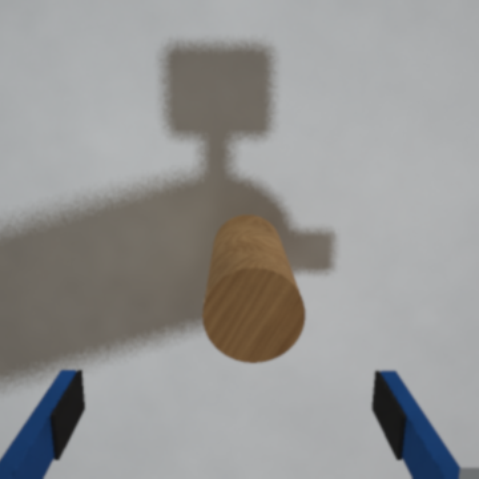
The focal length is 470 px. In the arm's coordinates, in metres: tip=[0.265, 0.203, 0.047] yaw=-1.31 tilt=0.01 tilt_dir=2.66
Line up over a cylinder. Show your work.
Cylinder: pixel (252, 293)
Where the gripper would land: (230, 322)
Error right in the picture ≈ 0.007 m
Error up in the picture ≈ 0.011 m
Picture right, in the arm's axes = (cos(yaw), sin(yaw)) = (cos(-1.31), sin(-1.31)) = (0.258, -0.966)
Picture up, in the arm's axes = (-sin(yaw), cos(yaw)) = (0.966, 0.258)
Move = error right * picture right + error up * picture up = 0.007 * (0.258, -0.966) + 0.011 * (0.966, 0.258) = (0.012, -0.004) m
New position = tip + move = (0.265, 0.203) + (0.012, -0.004) = (0.277, 0.199) m
Length of the move = sqrt(0.012^2 + (-0.004)^2) = 0.013 m
Lined up before the move (within 0.02 m)? 0.013 < 0.02, so yes
